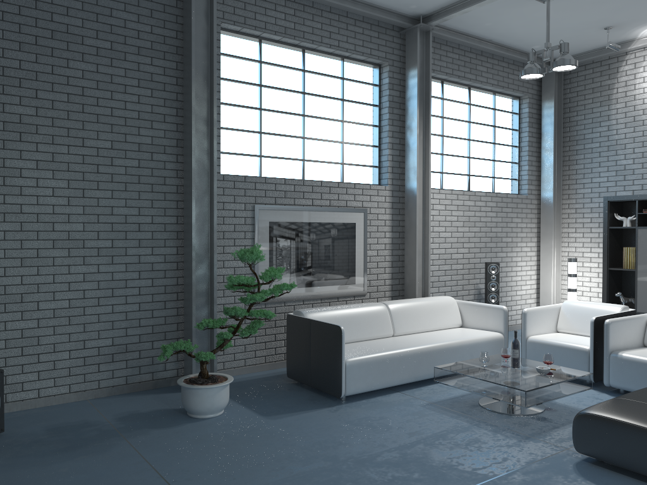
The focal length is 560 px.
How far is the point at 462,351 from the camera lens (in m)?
5.53

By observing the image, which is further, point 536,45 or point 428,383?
point 536,45

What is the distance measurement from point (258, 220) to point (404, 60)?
2.86m

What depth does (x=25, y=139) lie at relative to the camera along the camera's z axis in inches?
177

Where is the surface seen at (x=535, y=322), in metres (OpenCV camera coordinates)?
(2.20, 0.83, 5.83)

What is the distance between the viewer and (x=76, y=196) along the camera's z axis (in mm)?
4733

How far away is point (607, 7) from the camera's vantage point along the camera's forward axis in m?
6.35

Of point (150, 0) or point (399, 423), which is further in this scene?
point (150, 0)

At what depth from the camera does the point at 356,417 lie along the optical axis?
4.35 metres

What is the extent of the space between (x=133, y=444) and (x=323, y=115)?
408 centimetres

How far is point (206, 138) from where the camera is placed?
204 inches

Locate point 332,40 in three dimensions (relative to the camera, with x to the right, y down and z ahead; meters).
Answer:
(0.10, -2.26, 6.25)

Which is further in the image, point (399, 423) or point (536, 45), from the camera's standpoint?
point (536, 45)

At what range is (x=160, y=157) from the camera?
5.15 m

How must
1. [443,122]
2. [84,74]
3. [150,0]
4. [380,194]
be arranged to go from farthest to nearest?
[443,122] → [380,194] → [150,0] → [84,74]

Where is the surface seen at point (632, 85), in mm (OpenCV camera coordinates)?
(4213, -2139, 7633)

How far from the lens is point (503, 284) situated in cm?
809

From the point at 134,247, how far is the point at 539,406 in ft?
12.2

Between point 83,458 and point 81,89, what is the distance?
2.96m

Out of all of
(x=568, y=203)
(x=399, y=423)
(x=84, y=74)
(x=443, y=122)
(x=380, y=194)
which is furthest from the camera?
(x=568, y=203)

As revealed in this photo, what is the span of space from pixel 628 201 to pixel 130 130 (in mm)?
6076

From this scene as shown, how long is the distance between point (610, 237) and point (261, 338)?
4788mm

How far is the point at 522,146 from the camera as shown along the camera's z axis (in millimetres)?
8465
